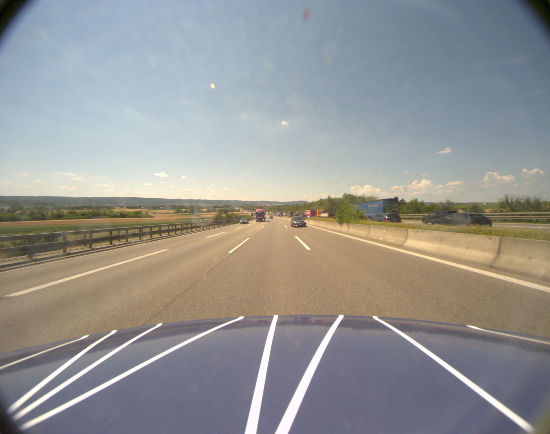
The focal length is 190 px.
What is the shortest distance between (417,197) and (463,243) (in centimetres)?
4346

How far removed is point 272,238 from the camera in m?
14.7

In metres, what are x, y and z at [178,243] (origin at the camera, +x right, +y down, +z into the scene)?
(-6.82, 1.73, 13.55)

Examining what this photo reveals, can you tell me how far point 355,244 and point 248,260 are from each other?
6241 mm

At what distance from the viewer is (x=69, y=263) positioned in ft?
27.3

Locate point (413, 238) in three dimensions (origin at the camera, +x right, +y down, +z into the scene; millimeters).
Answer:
(5762, 799, 8076)

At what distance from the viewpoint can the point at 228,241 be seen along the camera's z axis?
46.1 feet

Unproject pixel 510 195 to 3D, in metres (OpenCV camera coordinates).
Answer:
(29.67, -2.93, 24.42)

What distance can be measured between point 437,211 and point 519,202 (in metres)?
11.4

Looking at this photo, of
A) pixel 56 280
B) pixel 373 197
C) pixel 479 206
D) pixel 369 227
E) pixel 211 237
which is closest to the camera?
pixel 56 280

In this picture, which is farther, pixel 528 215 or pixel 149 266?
pixel 528 215

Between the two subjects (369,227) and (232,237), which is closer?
(369,227)

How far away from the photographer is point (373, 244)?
1028 centimetres

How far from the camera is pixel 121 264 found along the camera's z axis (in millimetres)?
7699

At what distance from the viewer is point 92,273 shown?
652 centimetres

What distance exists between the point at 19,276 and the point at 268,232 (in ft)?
52.6

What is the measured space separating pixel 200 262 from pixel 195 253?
233 centimetres

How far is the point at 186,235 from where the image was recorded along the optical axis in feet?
67.5

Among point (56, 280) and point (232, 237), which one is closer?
point (56, 280)

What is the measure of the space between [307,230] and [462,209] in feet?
80.4

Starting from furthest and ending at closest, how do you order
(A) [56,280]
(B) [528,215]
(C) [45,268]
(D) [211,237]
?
(B) [528,215] → (D) [211,237] → (C) [45,268] → (A) [56,280]

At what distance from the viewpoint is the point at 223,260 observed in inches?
304

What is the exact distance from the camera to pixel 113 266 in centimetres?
743
